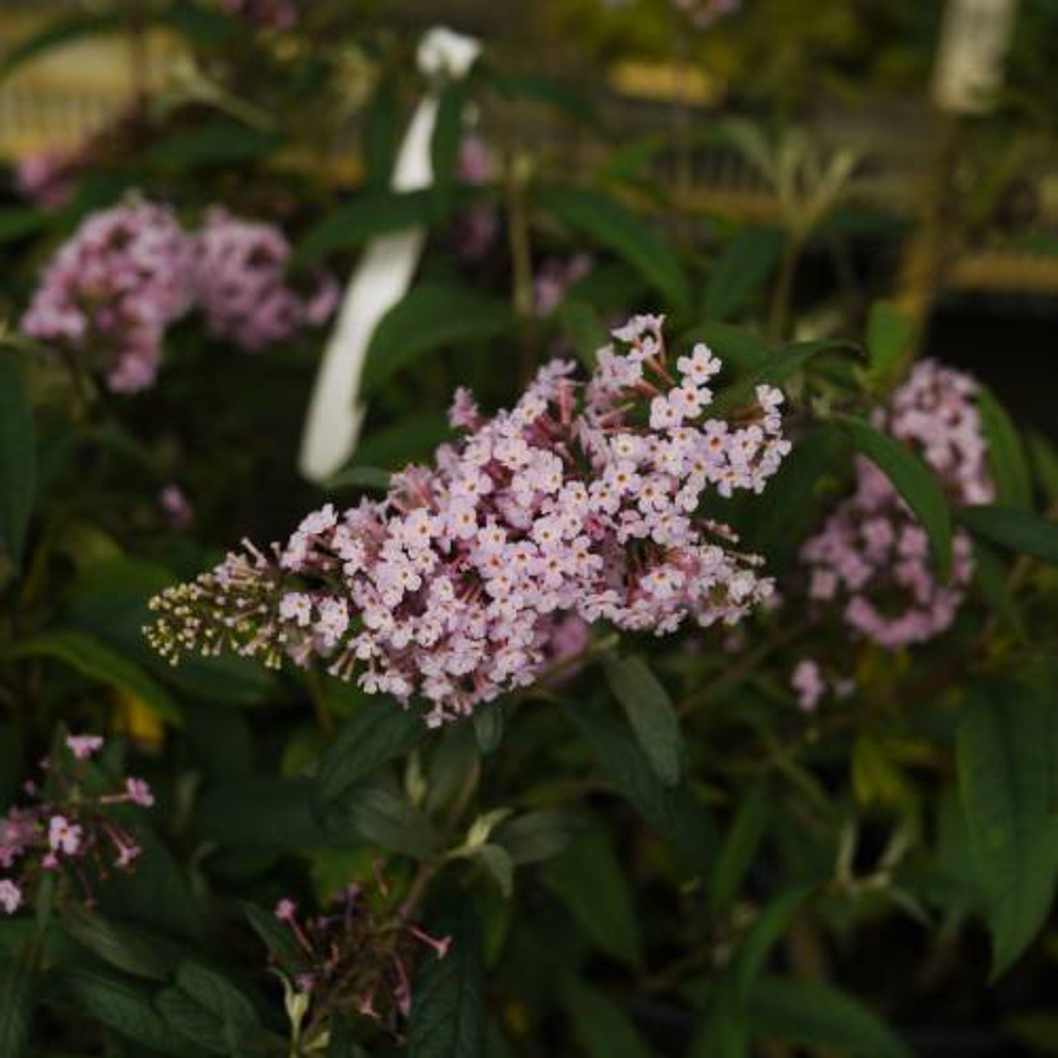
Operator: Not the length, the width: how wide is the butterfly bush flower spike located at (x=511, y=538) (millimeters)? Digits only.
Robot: 58
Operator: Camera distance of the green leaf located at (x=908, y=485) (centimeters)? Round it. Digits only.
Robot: 47
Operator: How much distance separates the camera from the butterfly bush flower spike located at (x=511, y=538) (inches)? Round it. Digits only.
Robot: 18
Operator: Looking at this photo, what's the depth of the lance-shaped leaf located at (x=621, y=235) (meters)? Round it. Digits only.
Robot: 0.63
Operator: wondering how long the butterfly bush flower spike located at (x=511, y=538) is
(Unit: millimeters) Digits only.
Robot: 135
